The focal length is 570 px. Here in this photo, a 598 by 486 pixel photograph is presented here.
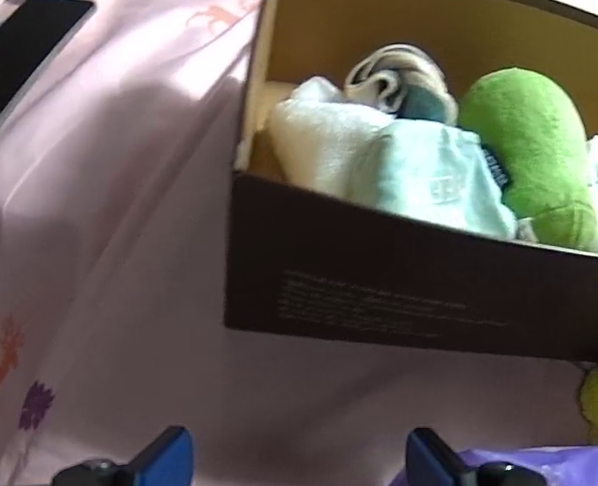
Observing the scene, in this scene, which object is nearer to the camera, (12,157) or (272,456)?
(272,456)

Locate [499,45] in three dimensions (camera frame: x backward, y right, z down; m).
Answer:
(-0.361, 0.137, -0.140)

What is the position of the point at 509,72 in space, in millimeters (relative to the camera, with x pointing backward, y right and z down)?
(-334, 132, -111)

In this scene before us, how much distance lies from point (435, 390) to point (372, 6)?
0.24 m

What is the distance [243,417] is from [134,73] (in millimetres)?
279

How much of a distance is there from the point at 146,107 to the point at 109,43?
0.289ft

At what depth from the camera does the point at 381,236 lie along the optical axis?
0.648 feet

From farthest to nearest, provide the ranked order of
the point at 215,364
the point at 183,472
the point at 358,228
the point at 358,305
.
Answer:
the point at 215,364 > the point at 358,305 > the point at 358,228 > the point at 183,472

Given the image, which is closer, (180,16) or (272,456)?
(272,456)

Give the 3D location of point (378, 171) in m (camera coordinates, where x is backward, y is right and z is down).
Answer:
(-0.255, 0.036, -0.033)

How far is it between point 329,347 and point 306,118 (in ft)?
0.40

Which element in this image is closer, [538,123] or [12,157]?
[538,123]

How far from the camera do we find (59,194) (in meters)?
0.34

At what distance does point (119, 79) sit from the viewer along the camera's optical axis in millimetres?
401

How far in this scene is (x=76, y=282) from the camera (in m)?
0.32

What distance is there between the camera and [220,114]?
378 mm

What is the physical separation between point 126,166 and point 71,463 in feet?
0.64

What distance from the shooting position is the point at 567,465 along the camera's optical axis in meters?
0.19

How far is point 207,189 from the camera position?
33.5cm

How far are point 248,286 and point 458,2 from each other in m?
0.24

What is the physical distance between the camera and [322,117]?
0.29 metres

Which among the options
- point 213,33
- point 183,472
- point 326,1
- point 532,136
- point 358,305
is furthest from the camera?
point 213,33

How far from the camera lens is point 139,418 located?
0.808ft
